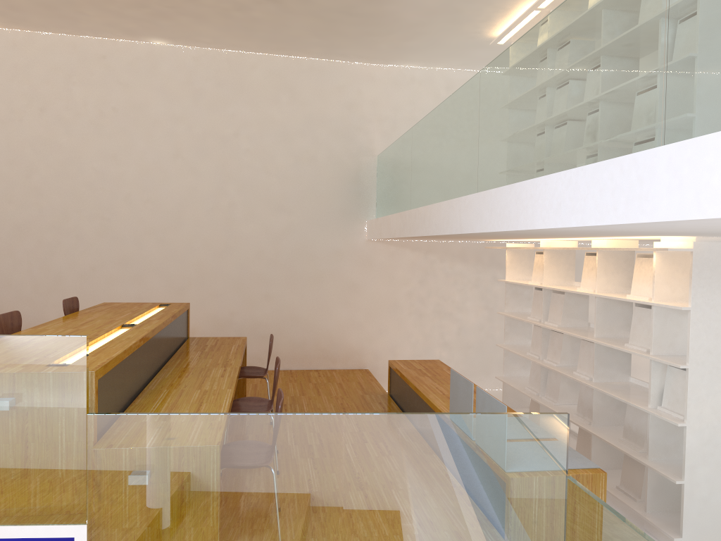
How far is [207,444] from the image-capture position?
8.40ft

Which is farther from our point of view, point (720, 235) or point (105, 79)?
point (105, 79)

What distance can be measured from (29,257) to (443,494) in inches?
234

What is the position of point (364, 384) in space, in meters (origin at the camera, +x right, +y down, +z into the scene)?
(0.04, 1.21, 6.65)

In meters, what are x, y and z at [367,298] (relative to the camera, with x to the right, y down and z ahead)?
(0.08, 0.33, 7.45)

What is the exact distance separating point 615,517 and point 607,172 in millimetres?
1259

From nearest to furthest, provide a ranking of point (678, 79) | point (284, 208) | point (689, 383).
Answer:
point (678, 79)
point (689, 383)
point (284, 208)

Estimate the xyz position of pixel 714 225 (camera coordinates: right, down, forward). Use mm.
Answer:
(1135, -146, 2003)

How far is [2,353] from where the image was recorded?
8.17 feet

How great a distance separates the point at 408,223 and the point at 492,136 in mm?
1700

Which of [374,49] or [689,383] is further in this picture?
[374,49]

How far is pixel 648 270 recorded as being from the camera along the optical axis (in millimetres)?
4027

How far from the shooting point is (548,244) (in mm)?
5402

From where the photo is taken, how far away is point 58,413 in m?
2.51

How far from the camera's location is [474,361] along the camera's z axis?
768cm

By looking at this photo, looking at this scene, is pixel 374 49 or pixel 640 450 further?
pixel 374 49

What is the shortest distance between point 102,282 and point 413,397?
391 centimetres

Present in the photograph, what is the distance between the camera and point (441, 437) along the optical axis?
8.61 feet

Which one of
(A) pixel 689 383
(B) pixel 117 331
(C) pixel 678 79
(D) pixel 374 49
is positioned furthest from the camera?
(D) pixel 374 49

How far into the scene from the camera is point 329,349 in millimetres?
7412

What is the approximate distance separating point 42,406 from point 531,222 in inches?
85.8

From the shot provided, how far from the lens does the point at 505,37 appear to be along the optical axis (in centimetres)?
611

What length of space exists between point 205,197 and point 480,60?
138 inches
